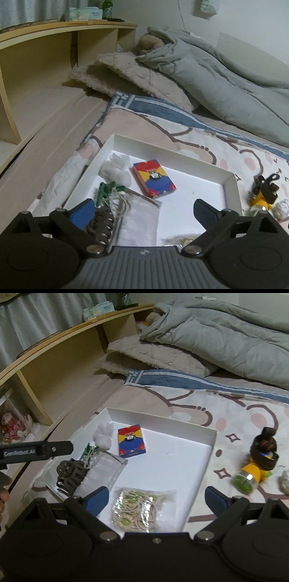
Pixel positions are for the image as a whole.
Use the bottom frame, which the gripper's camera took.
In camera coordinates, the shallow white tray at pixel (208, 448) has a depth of 350 mm.
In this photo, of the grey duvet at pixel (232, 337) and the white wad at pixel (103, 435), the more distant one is the grey duvet.
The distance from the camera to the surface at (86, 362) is 893 mm.
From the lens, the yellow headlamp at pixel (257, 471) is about 236 mm away.
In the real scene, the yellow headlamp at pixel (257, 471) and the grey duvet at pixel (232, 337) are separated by 527 mm, point to point.
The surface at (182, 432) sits 379 mm from the camera.
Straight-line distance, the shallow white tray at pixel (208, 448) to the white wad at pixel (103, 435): 254 mm.
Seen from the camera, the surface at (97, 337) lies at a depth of 896 mm.
